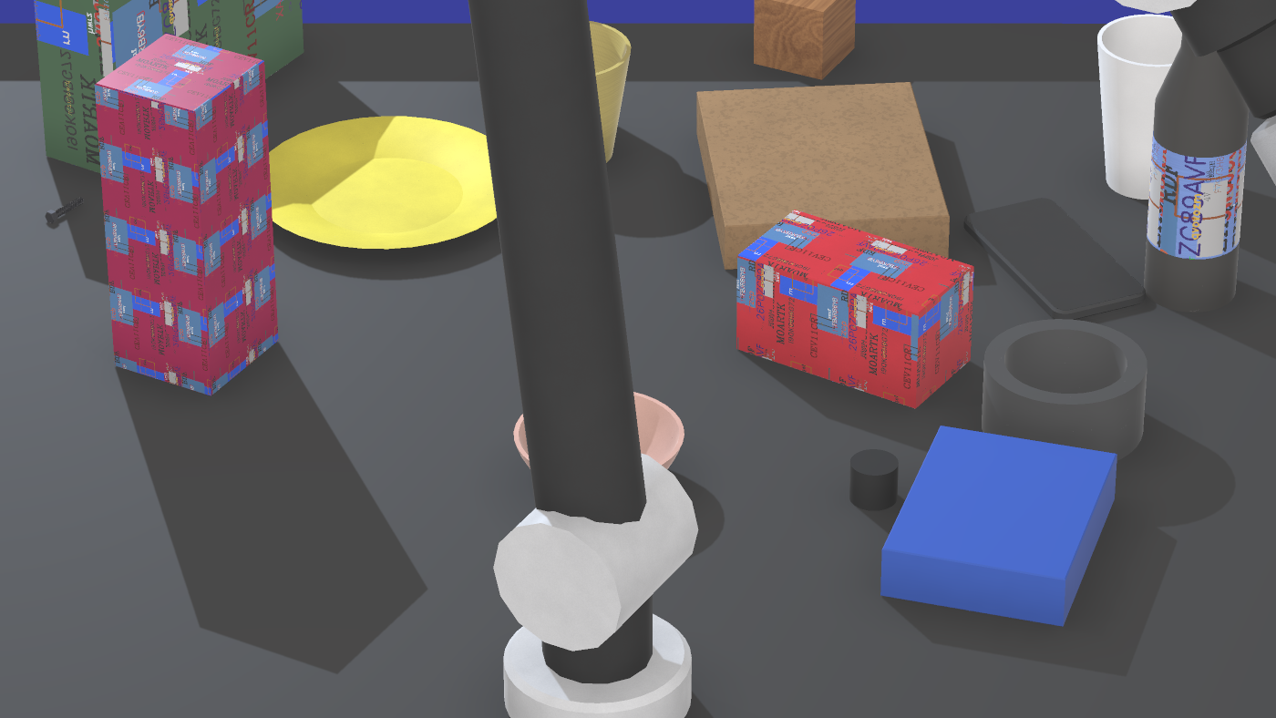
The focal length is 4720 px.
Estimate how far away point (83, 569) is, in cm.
281.5
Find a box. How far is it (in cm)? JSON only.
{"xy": [188, 212], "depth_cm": 291.5}
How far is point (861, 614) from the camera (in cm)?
277.3
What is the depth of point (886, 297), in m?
2.944
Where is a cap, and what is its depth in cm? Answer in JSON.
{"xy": [873, 479], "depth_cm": 285.5}
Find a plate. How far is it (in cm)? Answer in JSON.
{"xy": [383, 182], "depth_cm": 320.4}
